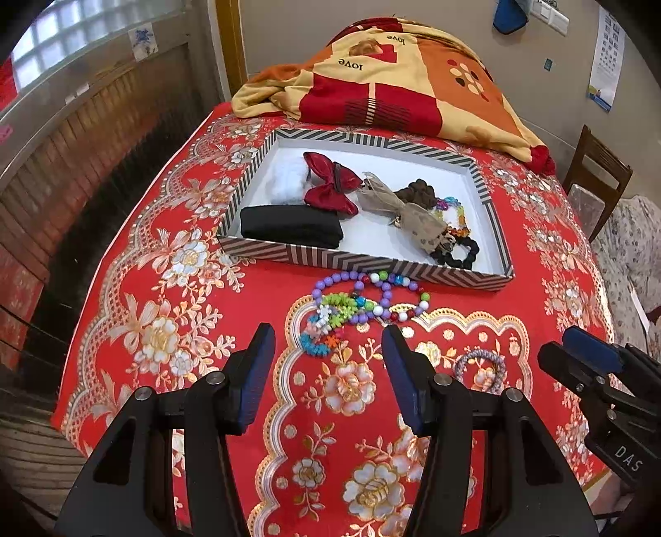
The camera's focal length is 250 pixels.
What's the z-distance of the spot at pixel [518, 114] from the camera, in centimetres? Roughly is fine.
60

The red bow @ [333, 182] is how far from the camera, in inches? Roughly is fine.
12

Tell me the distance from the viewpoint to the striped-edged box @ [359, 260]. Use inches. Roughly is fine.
10

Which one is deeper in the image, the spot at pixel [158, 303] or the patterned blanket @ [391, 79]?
patterned blanket @ [391, 79]

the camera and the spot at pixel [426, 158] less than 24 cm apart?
no

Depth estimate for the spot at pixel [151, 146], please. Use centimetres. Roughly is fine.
44

